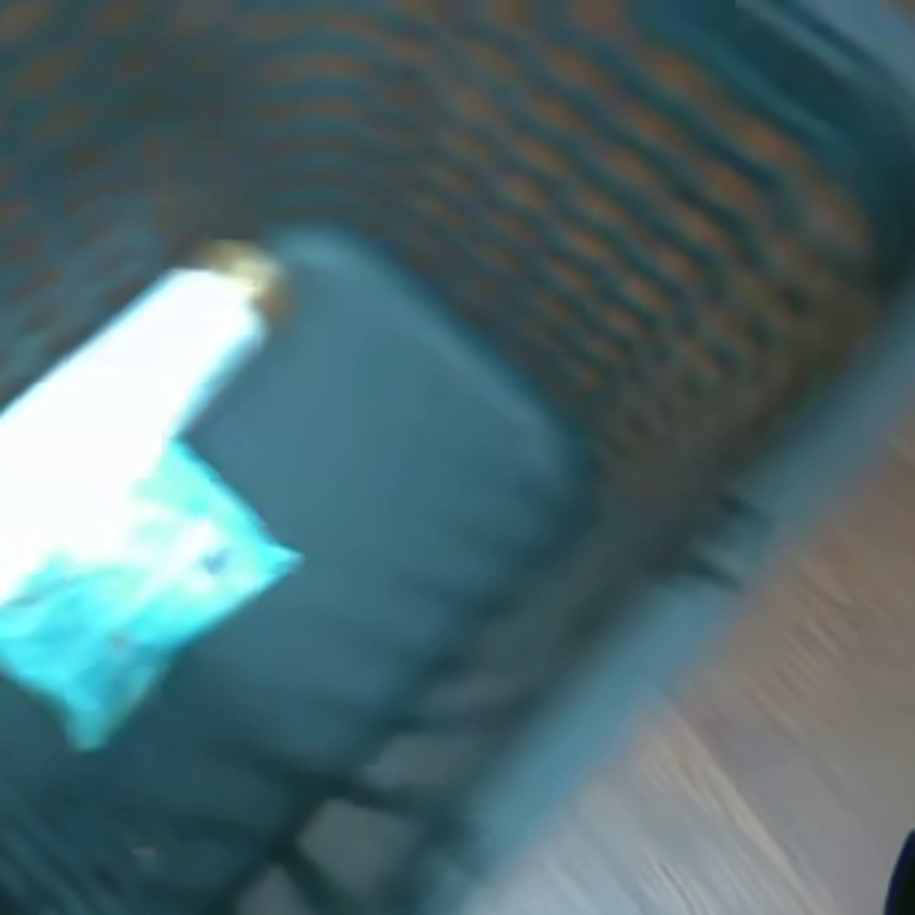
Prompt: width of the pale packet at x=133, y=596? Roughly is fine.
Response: 8 cm

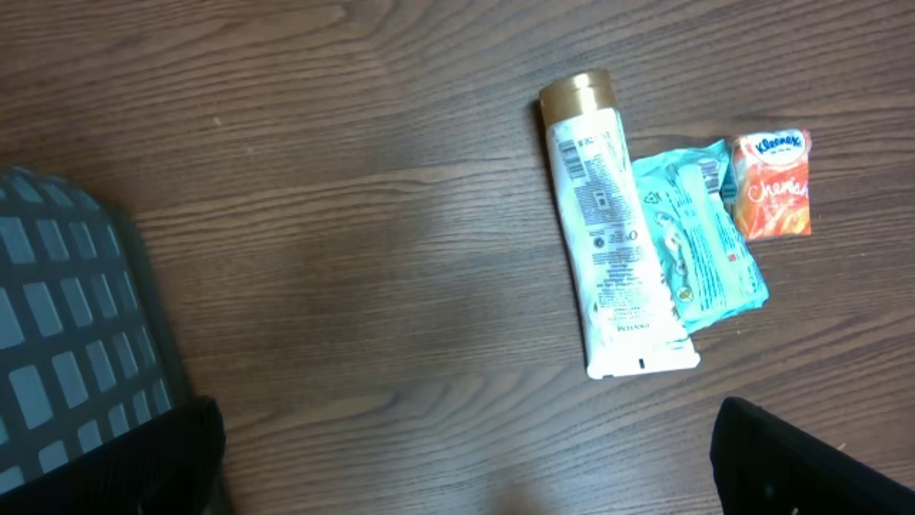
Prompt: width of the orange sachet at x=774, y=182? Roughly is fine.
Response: 5 cm

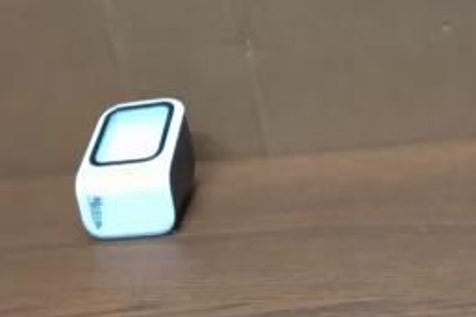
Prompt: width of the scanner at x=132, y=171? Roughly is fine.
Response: 11 cm

